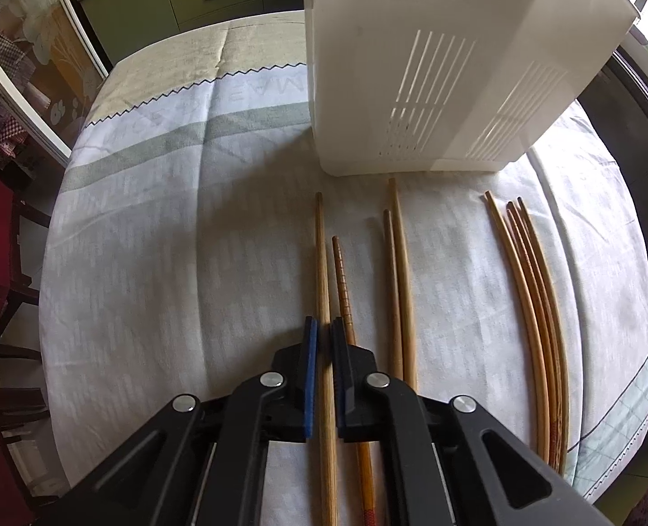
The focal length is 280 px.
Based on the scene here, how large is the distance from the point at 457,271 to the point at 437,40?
113mm

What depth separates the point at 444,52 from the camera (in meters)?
0.07

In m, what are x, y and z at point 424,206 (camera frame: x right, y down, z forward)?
(0.057, -0.032, 0.149)

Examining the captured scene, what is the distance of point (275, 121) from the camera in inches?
6.41

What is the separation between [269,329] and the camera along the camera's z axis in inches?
5.06

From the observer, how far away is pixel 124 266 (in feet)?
0.44

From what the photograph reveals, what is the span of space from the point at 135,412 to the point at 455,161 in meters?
0.23

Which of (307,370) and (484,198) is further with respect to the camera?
(484,198)

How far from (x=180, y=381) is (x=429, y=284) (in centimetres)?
13.7

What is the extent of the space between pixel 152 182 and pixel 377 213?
141 mm

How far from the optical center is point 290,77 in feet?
0.58

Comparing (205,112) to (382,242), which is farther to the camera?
(205,112)

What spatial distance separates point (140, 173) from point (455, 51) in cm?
18.9

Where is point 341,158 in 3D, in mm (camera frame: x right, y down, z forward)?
(9, -53, 134)

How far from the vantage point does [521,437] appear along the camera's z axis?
11.2cm

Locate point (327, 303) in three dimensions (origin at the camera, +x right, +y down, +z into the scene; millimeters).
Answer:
(2, 19, 130)

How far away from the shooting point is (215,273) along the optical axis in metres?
0.14

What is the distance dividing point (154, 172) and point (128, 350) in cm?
11.2

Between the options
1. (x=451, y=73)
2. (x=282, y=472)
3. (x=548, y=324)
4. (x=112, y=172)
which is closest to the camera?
(x=451, y=73)

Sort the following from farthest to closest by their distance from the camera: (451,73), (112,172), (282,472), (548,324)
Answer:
1. (112,172)
2. (548,324)
3. (282,472)
4. (451,73)

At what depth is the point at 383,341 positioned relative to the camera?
0.13 meters

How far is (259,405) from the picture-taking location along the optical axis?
69 millimetres

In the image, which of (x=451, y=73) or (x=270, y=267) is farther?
(x=270, y=267)
